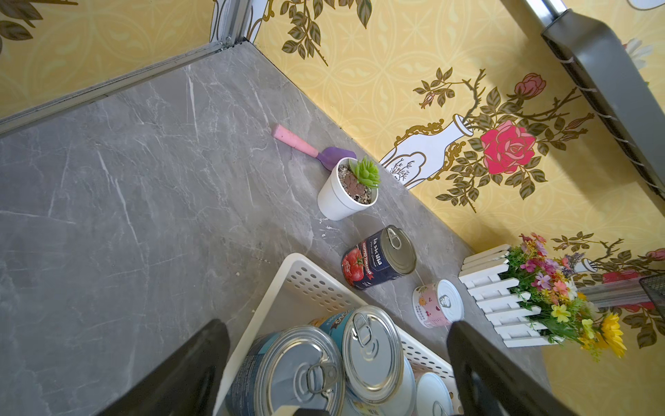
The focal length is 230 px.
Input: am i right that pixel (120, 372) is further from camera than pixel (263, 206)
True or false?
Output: False
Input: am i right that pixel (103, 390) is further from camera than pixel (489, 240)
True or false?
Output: False
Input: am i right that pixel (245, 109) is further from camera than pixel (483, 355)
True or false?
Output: True
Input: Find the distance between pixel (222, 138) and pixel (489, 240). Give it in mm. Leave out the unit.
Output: 767
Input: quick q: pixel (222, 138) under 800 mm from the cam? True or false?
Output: True
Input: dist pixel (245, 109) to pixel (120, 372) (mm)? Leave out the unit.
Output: 395
